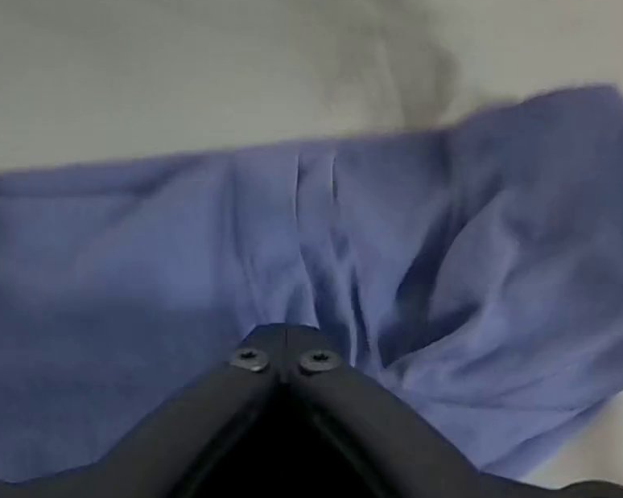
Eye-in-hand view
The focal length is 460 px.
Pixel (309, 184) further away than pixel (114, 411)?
yes

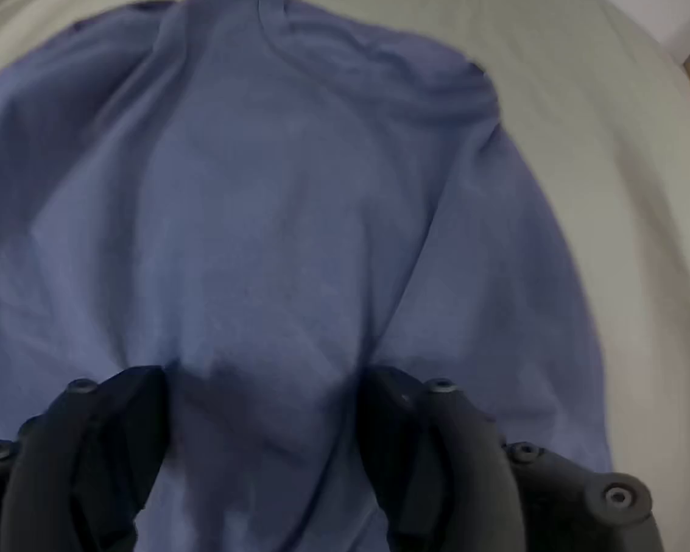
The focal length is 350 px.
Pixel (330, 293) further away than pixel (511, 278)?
no

